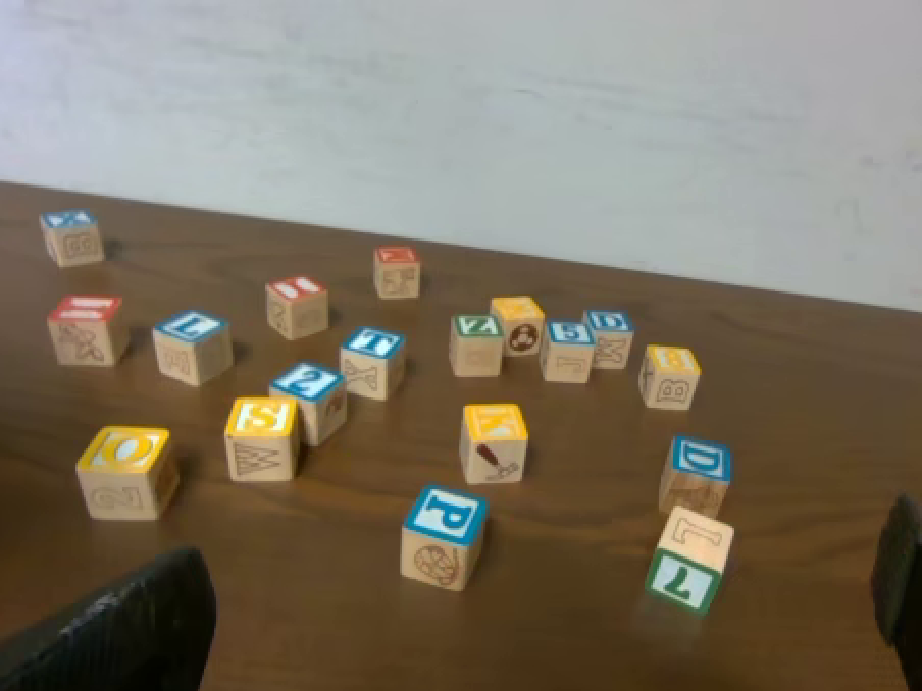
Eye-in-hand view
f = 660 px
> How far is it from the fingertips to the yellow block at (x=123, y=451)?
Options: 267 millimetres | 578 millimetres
267 millimetres
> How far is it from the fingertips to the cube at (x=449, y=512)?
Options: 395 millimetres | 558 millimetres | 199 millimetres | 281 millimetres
199 millimetres
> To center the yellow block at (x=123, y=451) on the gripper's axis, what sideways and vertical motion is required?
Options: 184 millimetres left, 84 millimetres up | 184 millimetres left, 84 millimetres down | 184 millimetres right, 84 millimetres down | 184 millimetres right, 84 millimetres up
184 millimetres left, 84 millimetres down
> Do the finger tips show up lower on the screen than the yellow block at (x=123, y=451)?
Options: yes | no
yes
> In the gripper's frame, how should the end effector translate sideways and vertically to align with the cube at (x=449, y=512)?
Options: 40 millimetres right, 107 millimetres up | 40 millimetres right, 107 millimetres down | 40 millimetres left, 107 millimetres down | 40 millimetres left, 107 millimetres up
40 millimetres left, 107 millimetres down
